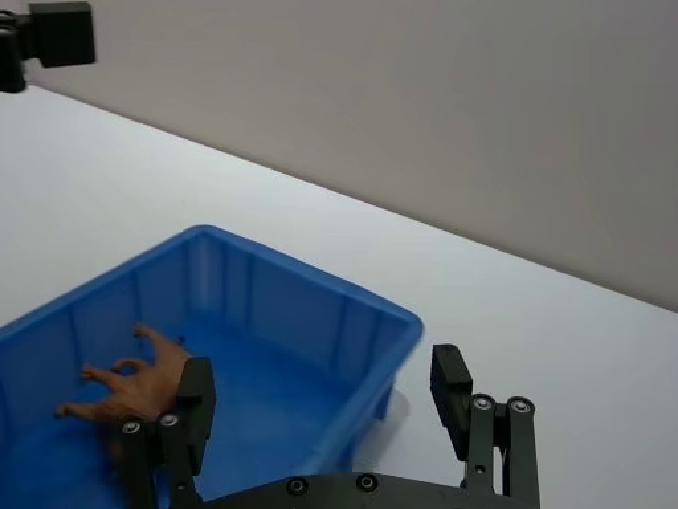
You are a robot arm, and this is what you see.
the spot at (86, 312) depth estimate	301 mm
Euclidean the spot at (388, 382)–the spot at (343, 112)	384 mm
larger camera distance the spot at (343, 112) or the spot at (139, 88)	The spot at (139, 88)
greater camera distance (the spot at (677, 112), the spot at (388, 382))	The spot at (677, 112)
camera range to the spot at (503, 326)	445 mm
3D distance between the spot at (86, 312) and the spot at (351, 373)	173 mm
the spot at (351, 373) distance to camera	356 mm
